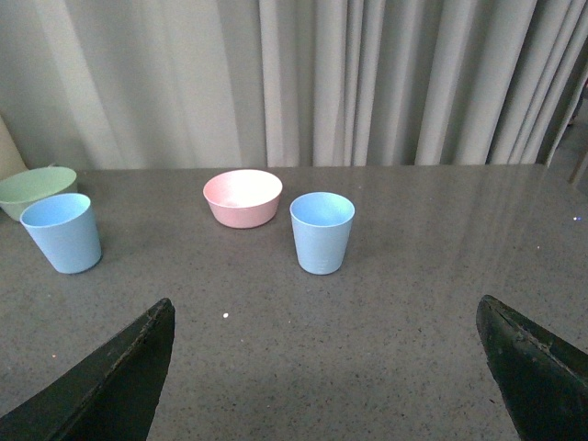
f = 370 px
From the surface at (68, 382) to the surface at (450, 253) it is 49.9 cm.
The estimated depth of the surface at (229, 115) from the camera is 67.3 cm.
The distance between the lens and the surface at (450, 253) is 49.6 cm.
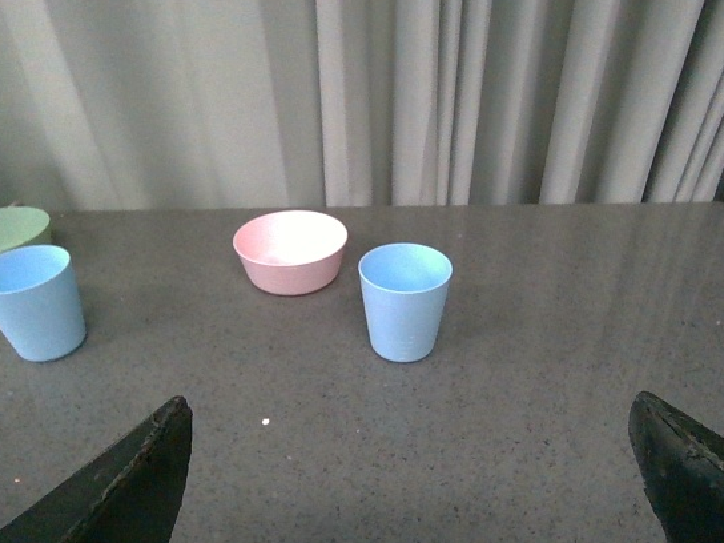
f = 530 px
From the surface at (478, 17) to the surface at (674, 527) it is 60.3 cm.
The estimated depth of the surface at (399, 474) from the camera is 35.8 cm.
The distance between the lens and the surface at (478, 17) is 58.9 cm.
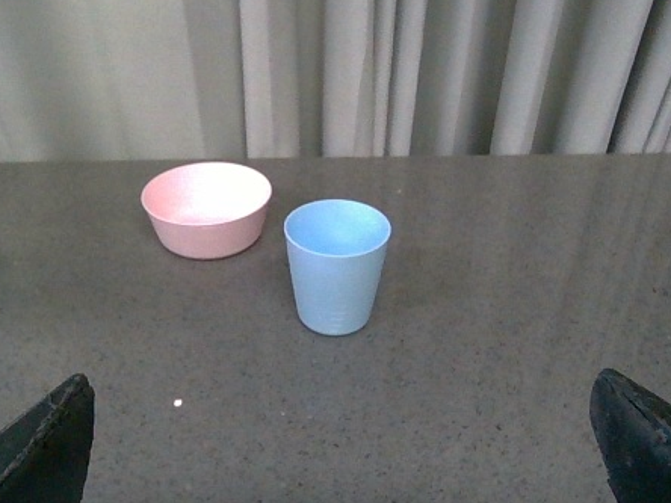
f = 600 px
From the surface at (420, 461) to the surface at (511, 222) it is 31.7 cm.
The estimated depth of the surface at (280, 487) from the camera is 34.6 cm.
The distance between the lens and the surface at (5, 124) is 67.4 cm.
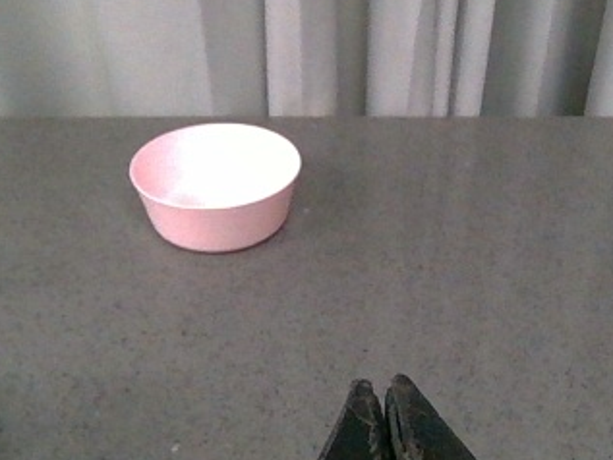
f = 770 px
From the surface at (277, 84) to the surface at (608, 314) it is 35.9 cm.
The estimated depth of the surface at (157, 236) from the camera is 55.1 cm.
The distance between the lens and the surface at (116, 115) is 73.1 cm.
